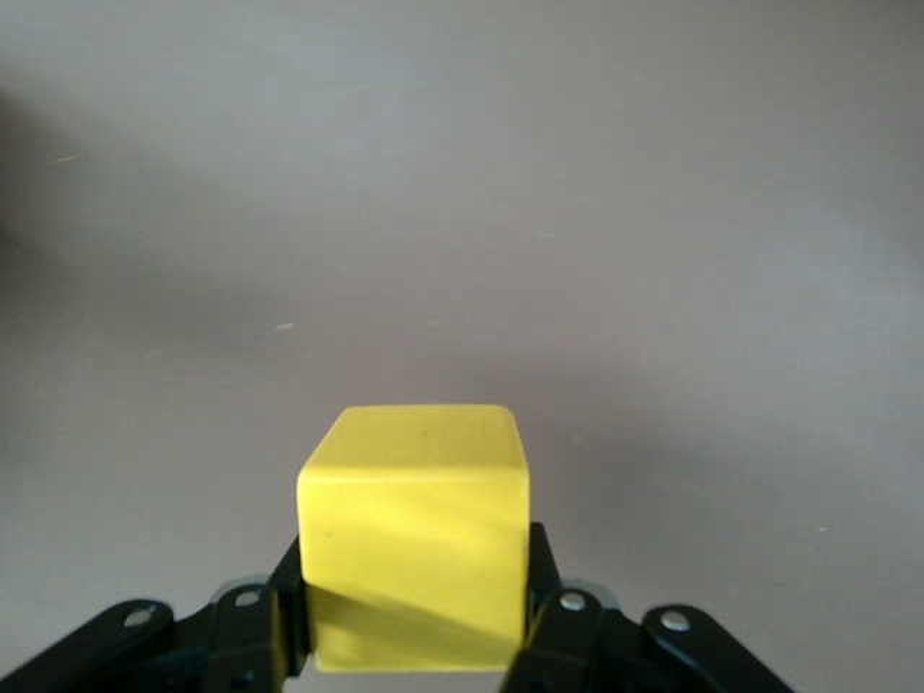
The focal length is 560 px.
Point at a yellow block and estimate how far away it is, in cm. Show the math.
Location: (415, 491)
Endpoints: (301, 538), (527, 538)
Apparent size = 527 - 301 = 226 px
True size ~ 4.9 cm
Depth = focal length * true size / apparent size = 560 * 4.9 / 226 = 12.1 cm
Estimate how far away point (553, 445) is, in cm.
39.6
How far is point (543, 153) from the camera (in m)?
0.354
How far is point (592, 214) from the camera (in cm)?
36.0
